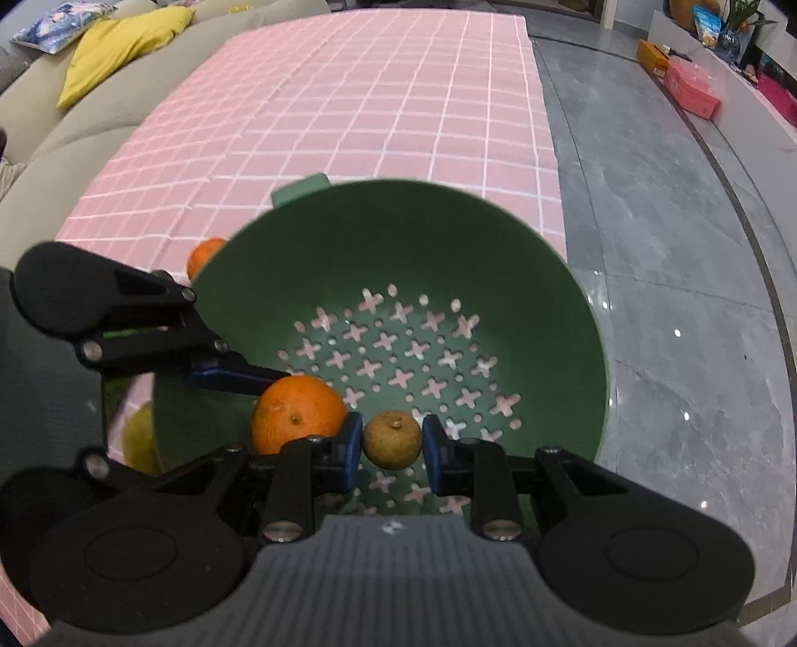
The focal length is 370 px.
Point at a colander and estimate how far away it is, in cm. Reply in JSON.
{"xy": [498, 239], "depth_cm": 18.2}
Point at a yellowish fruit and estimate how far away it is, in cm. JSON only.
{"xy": [139, 438], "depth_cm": 15.7}
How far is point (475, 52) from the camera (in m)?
0.427
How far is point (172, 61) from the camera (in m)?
0.600
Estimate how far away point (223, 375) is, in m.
0.142
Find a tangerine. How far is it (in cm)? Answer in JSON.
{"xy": [296, 410], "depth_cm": 13.7}
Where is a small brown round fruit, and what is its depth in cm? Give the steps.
Pixel: (391, 440)
Edges: (392, 410), (392, 471)
Size in the image = 471 - 410 = 61 px
Physical size ≈ 2.1 cm
Depth = focal length * physical size / size in the image = 370 * 2.1 / 61 = 12.7 cm
